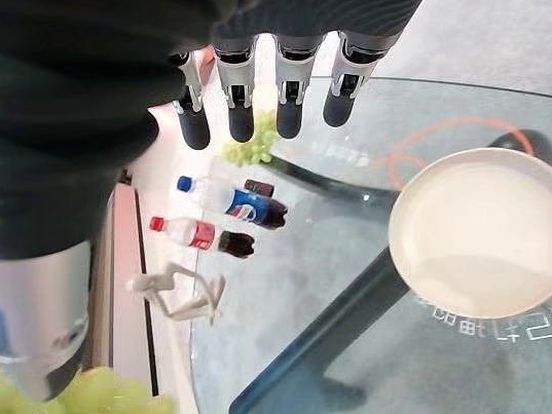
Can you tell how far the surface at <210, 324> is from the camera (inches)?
about 29.0in
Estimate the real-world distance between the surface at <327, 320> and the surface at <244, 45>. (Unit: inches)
about 18.4in
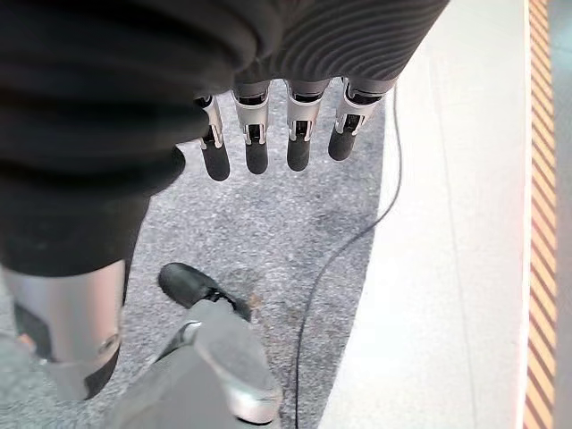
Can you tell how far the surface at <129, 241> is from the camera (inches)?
about 2.3in
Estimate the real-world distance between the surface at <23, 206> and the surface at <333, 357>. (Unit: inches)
about 23.4in
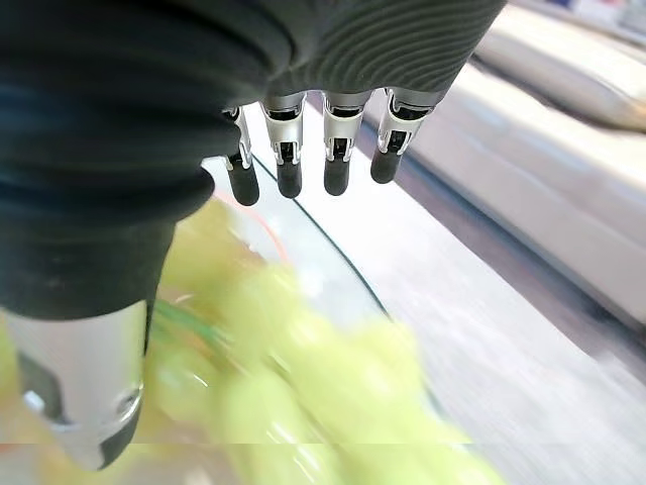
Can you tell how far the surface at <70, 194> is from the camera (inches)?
about 2.0in
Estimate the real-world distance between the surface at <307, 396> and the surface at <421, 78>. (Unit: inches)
about 4.0in
